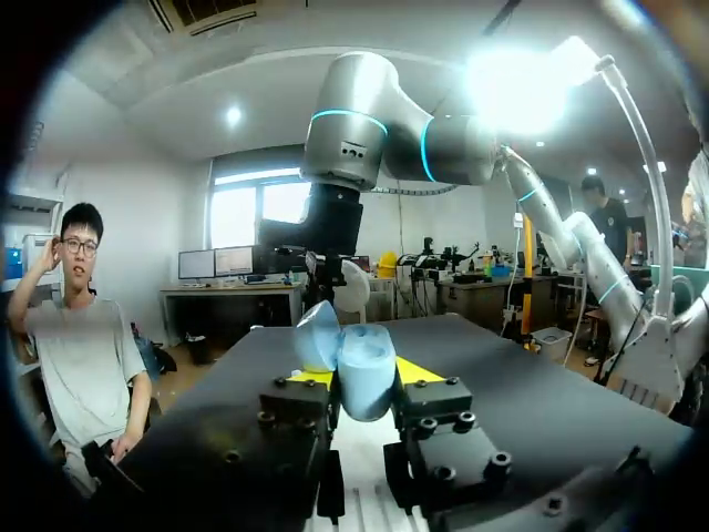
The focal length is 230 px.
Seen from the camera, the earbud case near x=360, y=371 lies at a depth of 0.09 metres.
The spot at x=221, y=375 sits 0.36 metres from the camera.
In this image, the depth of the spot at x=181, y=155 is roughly 2.10 metres.
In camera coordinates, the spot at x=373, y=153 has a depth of 0.24 metres.
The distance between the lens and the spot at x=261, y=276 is 2.34 metres.
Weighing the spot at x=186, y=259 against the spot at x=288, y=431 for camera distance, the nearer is the spot at x=288, y=431.
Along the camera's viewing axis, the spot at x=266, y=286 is 2.04 metres out.
